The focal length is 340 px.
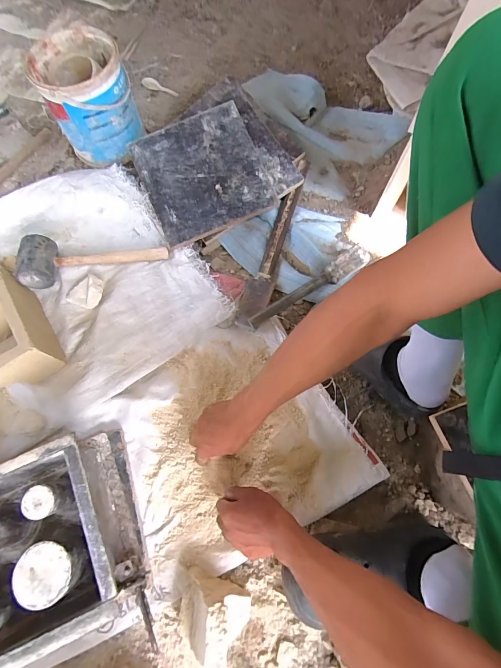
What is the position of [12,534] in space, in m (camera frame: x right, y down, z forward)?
(-0.335, 0.282, 0.475)

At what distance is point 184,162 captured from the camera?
2.266ft

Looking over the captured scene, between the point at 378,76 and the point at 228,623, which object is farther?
the point at 378,76

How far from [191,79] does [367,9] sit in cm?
56.6

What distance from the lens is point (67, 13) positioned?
0.920 metres

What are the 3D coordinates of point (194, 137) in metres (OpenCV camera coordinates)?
(-0.115, -0.403, 0.691)

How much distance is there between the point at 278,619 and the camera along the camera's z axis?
1.633 feet

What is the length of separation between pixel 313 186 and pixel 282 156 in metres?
0.095

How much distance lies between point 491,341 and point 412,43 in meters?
0.993

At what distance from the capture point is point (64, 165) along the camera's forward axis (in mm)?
764

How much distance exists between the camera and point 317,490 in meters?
0.558

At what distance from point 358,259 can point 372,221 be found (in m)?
0.124

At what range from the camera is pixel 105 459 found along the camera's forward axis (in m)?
0.564

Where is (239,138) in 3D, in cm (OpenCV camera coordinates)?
(-2.3, -40.6, 70.0)

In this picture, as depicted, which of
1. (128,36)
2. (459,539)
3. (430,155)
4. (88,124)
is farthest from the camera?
(128,36)

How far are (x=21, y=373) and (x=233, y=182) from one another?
52.7cm

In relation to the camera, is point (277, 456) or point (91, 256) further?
point (91, 256)

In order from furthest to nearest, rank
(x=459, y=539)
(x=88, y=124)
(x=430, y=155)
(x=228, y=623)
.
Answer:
1. (x=88, y=124)
2. (x=459, y=539)
3. (x=228, y=623)
4. (x=430, y=155)

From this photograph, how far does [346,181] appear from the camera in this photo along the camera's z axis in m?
0.771

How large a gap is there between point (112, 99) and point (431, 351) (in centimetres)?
72.7

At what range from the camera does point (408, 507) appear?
549 millimetres

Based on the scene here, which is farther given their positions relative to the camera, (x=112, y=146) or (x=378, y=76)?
(x=378, y=76)

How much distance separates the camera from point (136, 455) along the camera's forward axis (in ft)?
1.911
